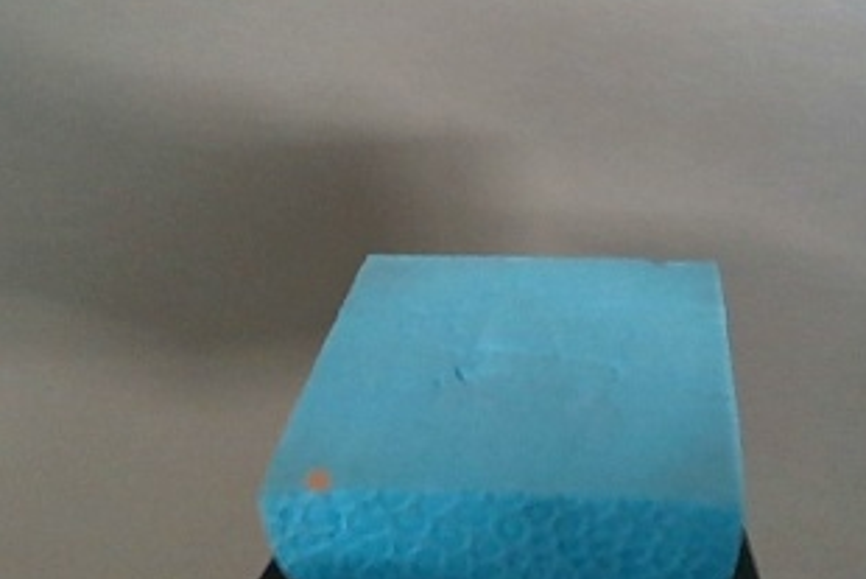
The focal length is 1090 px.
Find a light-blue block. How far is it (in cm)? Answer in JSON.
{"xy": [501, 496], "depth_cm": 12.5}
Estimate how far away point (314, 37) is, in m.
0.236
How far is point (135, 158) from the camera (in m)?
0.240
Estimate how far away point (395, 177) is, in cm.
24.9
